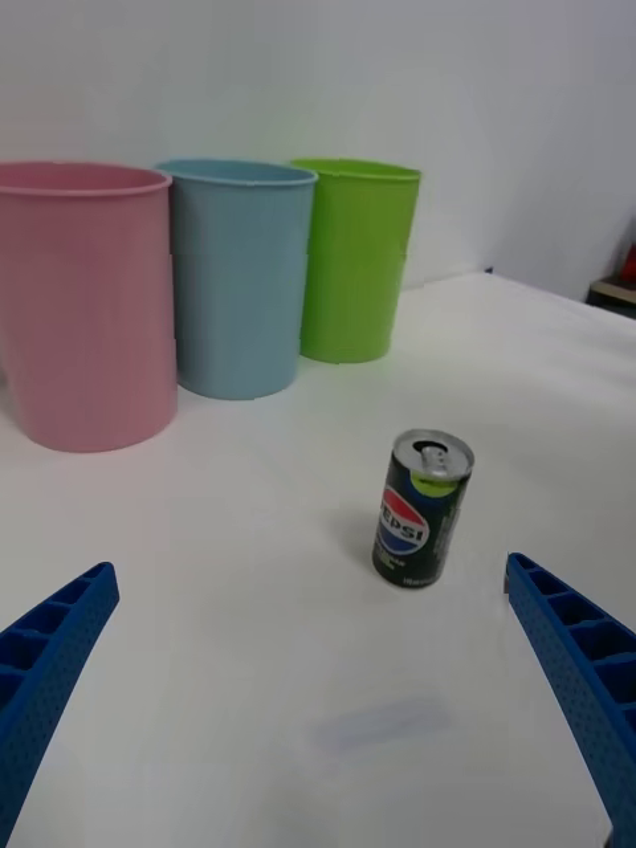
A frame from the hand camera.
At full length, the can measures close to 112 millimetres.
The width across the can works out to 48 millimetres.
The pink bin at (86, 334) and the can at (424, 486) sit about 294 millimetres from each other.
The light blue bin at (239, 252) sits 489 millimetres from the camera.
